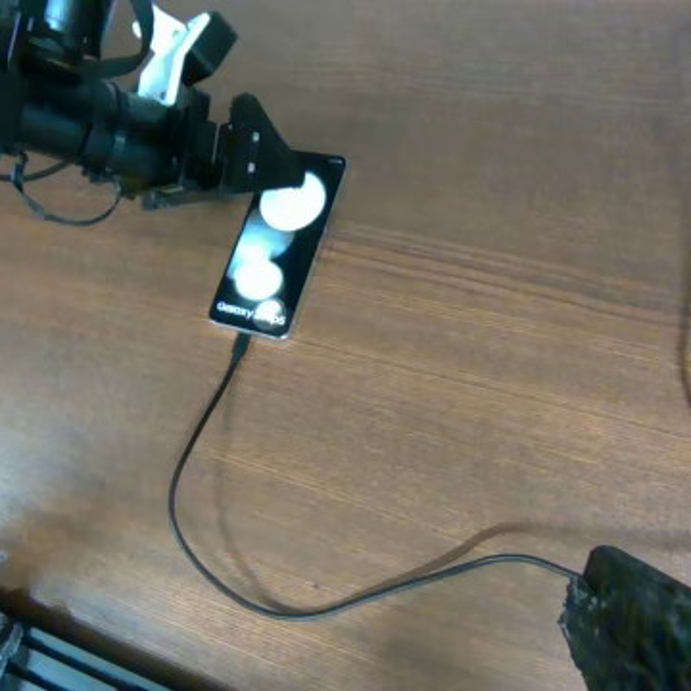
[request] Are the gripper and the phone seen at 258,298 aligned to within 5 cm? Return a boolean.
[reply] false
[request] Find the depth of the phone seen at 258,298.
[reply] 49.7 cm
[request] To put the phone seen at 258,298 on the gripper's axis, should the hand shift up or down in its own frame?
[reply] down
